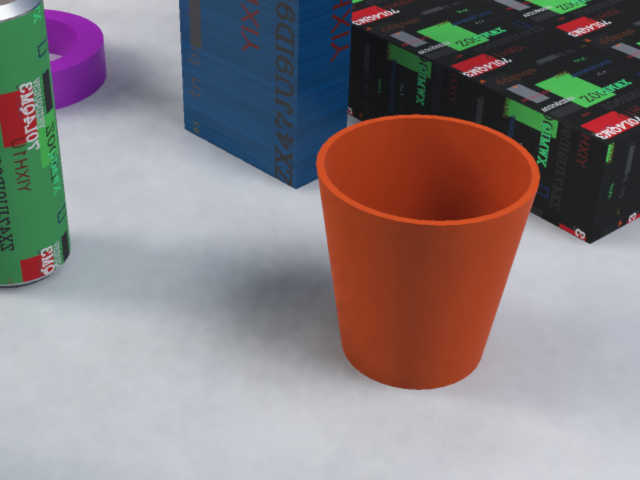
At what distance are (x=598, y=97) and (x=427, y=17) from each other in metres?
0.126

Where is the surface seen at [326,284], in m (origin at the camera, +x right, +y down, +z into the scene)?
(0.003, 0.021, 0.532)

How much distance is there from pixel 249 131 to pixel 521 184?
197 millimetres

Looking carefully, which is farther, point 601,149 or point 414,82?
point 414,82

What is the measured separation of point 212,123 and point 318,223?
99 mm

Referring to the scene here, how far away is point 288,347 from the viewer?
49.2cm

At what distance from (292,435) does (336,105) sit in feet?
0.692

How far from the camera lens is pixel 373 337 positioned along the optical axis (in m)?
0.459

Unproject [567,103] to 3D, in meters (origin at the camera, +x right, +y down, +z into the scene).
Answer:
(0.123, -0.068, 0.568)

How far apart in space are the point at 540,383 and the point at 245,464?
13.0 cm

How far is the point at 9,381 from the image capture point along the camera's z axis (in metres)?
0.469

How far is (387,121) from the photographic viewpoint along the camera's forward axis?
48.0 cm

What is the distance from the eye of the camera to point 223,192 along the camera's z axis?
0.599 meters

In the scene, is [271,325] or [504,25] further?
[504,25]

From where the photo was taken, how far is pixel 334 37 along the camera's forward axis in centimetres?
57.4

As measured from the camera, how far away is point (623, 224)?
0.579 metres

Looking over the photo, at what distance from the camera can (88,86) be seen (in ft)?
2.247

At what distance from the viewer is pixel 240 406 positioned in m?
0.460

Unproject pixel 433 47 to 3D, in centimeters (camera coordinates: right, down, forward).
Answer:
(6.1, -10.4, 62.1)

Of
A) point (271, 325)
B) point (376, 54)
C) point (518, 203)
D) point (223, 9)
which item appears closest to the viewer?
point (518, 203)

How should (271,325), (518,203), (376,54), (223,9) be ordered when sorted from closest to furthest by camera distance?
(518,203) → (271,325) → (223,9) → (376,54)

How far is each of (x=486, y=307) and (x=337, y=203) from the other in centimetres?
7.6
